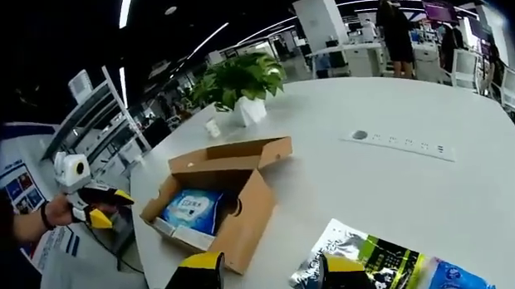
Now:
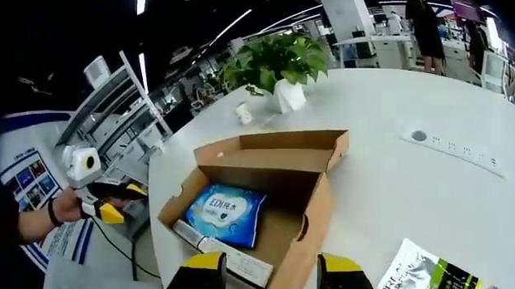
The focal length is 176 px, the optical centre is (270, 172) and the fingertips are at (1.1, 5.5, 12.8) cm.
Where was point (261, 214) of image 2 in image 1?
[220, 208]
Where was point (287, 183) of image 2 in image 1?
[237, 182]
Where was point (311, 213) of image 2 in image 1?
[244, 198]
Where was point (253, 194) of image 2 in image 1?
[214, 194]
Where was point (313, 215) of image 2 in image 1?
[246, 200]
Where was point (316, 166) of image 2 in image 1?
[252, 165]
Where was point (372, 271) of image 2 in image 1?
[304, 246]
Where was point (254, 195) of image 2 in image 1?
[214, 194]
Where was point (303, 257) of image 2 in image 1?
[241, 232]
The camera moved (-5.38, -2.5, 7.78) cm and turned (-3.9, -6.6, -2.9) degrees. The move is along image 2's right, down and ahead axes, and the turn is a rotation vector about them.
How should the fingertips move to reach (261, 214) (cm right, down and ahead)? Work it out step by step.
In image 1: (220, 208)
Lens distortion: too large to triangulate
Estimated depth ≈ 31.5 cm
Right of the camera ≈ -1.6 cm
Down from the camera ≈ 7.7 cm
Offset = (right, down, depth) - fingertips = (-1.6, 7.7, 31.5) - (1.1, 5.5, 12.8) = (-2.7, 2.2, 18.7) cm
Is that point where the fingertips would close? no
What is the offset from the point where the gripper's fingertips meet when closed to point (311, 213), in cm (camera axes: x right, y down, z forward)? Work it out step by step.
In image 1: (244, 198)
Lens distortion: small
Corrected for the turn = (244, 198) rotated by (3.9, 6.6, 2.9) degrees = (264, 185)
Parallax in x = 264 - 311 = -47 px
Pixels from centre = 264 - 270 = -6 px
Depth = (focal length * move right - pixels from centre * move ahead) / parallax = (176 * (-5.38) - (-6) * 7.78) / (-47) = (-946.88 - (-46.68)) / (-47) = -900.2 / (-47) = 19.2 cm
Right of the camera ≈ 4.6 cm
Down from the camera ≈ 4.6 cm
Offset = (right, down, depth) - fingertips = (4.6, 4.6, 19.2) - (1.1, 5.5, 12.8) = (3.5, -0.9, 6.4) cm
Is that point where the fingertips would close? no
